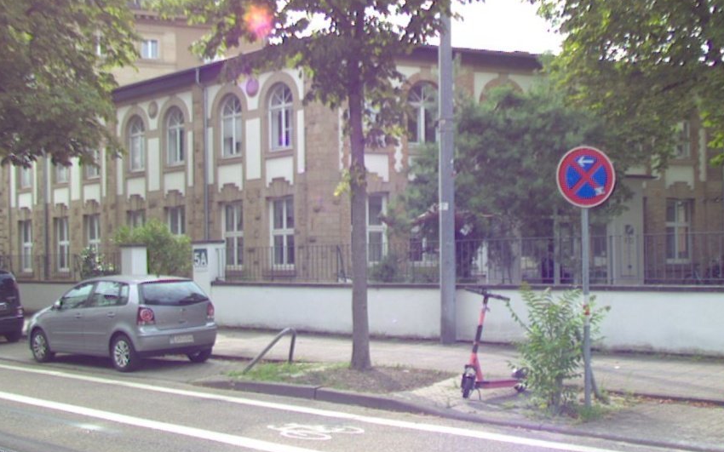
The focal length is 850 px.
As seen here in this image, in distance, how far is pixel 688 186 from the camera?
3024 cm

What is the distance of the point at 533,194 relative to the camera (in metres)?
20.2

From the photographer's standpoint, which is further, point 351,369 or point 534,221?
point 534,221

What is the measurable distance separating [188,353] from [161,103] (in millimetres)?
19262

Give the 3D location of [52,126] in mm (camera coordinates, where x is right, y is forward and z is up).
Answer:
(-7246, 19883, 2268)

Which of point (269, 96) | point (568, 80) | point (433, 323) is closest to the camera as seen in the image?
point (433, 323)

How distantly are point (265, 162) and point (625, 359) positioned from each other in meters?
16.9

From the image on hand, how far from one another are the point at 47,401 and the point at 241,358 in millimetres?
4431

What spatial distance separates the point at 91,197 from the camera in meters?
34.0

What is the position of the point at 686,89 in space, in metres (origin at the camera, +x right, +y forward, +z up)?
(8.81, 23.32, 3.58)

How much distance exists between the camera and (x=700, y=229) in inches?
1196

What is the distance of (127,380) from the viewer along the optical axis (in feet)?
40.5

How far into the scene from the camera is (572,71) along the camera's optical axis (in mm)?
21563

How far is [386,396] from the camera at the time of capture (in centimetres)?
966

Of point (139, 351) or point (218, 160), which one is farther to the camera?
point (218, 160)

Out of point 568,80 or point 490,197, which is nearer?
point 490,197

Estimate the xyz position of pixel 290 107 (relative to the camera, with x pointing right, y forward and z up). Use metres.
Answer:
(-2.27, 26.67, 3.60)

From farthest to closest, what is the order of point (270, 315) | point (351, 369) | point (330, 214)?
point (330, 214), point (270, 315), point (351, 369)

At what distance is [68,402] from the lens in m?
9.68

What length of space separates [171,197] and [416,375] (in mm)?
21252

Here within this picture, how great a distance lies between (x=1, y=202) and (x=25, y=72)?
796 inches

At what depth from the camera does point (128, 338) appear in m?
12.8

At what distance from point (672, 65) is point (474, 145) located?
239 inches
